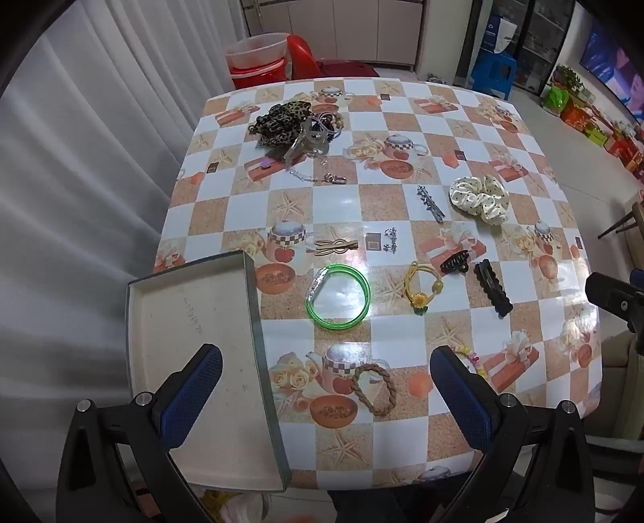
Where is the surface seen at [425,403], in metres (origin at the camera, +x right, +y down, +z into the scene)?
(0.118, 0.150, 0.245)

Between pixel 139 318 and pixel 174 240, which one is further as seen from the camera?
pixel 174 240

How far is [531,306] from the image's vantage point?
10.56 inches

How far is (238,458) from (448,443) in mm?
261

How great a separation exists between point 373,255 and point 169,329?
0.986 ft

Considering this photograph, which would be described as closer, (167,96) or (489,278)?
(489,278)

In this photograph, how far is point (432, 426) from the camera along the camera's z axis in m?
0.234

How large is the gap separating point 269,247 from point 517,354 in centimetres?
37.4

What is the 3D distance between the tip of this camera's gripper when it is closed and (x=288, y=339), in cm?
16.7

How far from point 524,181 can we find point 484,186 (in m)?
0.152

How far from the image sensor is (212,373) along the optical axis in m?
0.095

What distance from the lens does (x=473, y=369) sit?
0.824 ft

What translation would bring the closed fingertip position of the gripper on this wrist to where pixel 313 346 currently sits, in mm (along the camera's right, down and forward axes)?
(-12, 49, 152)

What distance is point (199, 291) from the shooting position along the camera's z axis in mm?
312

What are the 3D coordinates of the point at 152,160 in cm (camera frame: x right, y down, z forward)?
(-50.5, -33.7, 54.5)

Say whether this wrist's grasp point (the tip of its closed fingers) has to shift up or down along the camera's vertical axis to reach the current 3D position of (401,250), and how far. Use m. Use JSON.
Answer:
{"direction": "up", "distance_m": 0.067}

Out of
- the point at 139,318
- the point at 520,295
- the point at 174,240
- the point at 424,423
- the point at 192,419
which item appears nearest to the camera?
the point at 192,419

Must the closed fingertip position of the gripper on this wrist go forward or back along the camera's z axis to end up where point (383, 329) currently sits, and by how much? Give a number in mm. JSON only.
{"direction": "forward", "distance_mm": 151}

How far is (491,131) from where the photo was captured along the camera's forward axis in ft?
1.240

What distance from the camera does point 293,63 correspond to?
0.688m

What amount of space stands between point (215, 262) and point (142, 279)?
0.426ft

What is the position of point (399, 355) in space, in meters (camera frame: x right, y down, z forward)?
(0.087, 0.093, 0.269)

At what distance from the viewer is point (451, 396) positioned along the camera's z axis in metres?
0.081

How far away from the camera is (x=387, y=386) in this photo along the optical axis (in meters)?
0.258

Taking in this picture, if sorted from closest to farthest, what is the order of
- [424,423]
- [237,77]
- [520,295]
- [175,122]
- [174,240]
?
[424,423]
[520,295]
[174,240]
[175,122]
[237,77]

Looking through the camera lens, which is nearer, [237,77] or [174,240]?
[174,240]

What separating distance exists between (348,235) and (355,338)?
0.436 feet
